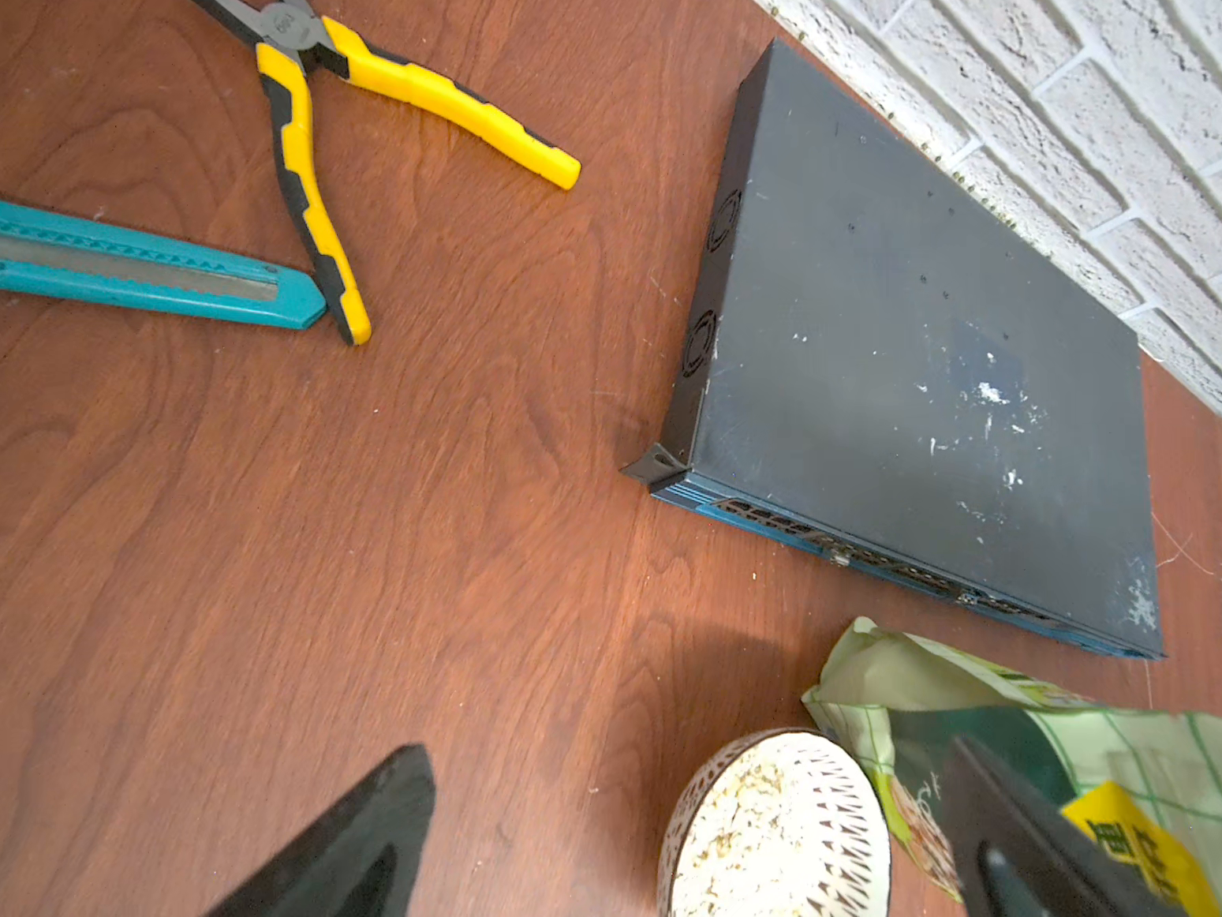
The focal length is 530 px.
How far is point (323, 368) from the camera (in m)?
0.227
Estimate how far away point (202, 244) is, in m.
0.215
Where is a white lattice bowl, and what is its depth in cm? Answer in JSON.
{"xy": [778, 843], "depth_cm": 24.8}
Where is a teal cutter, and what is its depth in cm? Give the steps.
Pixel: (168, 271)
Edge pixels: (119, 305), (138, 232)
Size in pixels = √((138 − 119)² + (305 − 232)²) = 75 px
Real size ≈ 2.8 cm
Distance from the camera = focal length × real size ÷ size in pixels = 530 × 2.8 ÷ 75 = 19.8 cm
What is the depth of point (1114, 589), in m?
0.410
